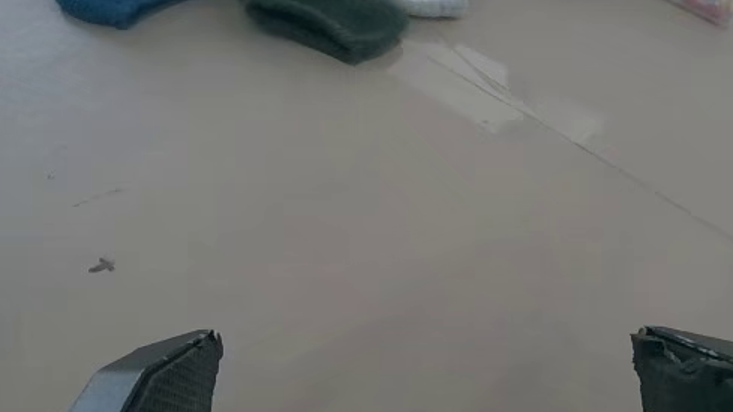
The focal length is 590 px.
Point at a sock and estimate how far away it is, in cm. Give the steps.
Position in the image: (351, 26)
Endpoints: (251, 16), (402, 32)
Size in pixels = √((402 - 251)² + (32 - 16)²) = 152 px
Actual size ≈ 8.3 cm
Depth = focal length × actual size / size in pixels = 590 × 8.3 / 152 = 32.2 cm
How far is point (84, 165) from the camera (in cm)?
24.3
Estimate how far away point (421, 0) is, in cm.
34.7
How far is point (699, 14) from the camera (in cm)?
41.4
